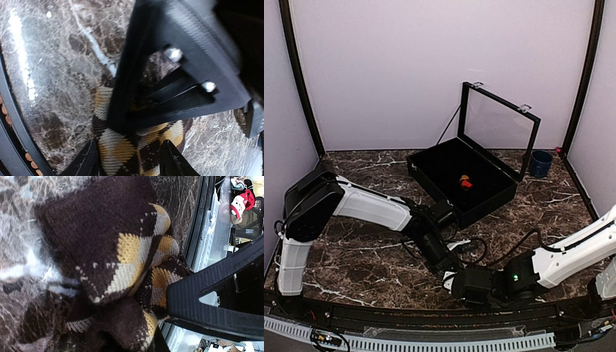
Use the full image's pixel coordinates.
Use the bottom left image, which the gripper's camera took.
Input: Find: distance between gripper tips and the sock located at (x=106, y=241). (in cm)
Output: 6.8
